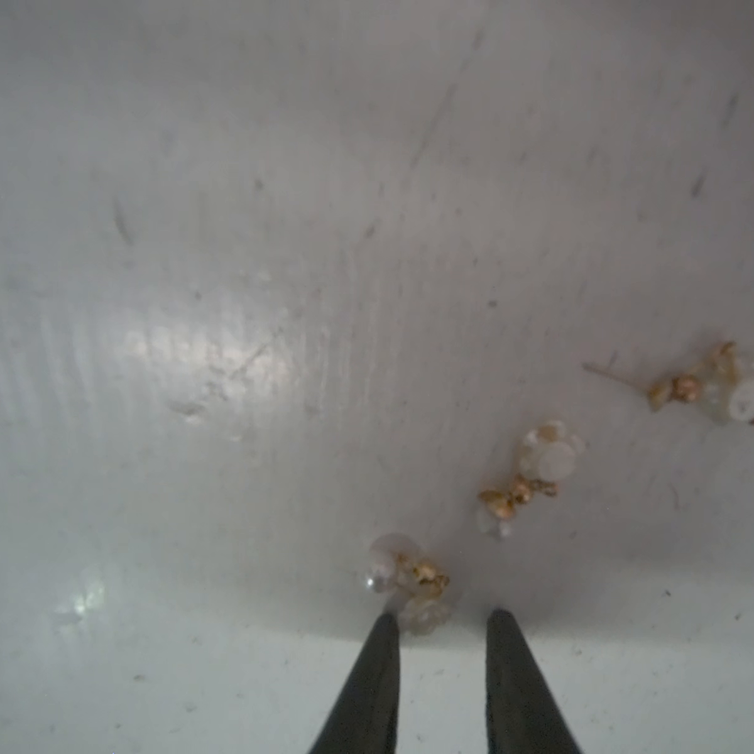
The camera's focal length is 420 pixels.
- Placing cropped thumbnails of the pearl earring seen at (550, 448) and the pearly flower earring seen at (399, 572) side by side in their original left-to-right order, which would be at the right end, the pearly flower earring seen at (399, 572) or the pearl earring seen at (550, 448)?
- The pearl earring
- If a robot misplaced the pearly flower earring seen at (399, 572) onto the pearl earring seen at (550, 448)'s location, which direction in the image fixes it, right or left?
- Left
